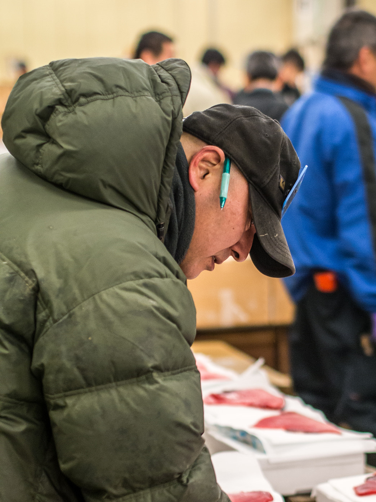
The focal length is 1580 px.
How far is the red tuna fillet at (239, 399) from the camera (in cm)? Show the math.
Endpoints: (204, 397), (285, 403)
True size ≈ 15.9 cm
Apparent size = √((285 - 204)² + (403 - 397)²) = 81 px
Distance = focal length · true size / apparent size = 1580 · 15.9 / 81 = 310.1 cm
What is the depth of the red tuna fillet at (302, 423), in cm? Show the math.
Endpoints: (256, 422), (340, 431)
True size ≈ 15.7 cm
Apparent size = √((340 - 256)² + (431 - 422)²) = 84 px
Distance = focal length · true size / apparent size = 1580 · 15.7 / 84 = 295.3 cm
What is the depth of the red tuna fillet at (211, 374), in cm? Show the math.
Endpoints: (196, 361), (227, 379)
True size ≈ 7.9 cm
Apparent size = √((227 - 196)² + (379 - 361)²) = 36 px
Distance = focal length · true size / apparent size = 1580 · 7.9 / 36 = 346.7 cm
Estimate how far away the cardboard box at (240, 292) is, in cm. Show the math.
Endpoints: (191, 295), (286, 290)
True size ≈ 33.0 cm
Apparent size = √((286 - 191)² + (295 - 290)²) = 95 px
Distance = focal length · true size / apparent size = 1580 · 33.0 / 95 = 548.8 cm
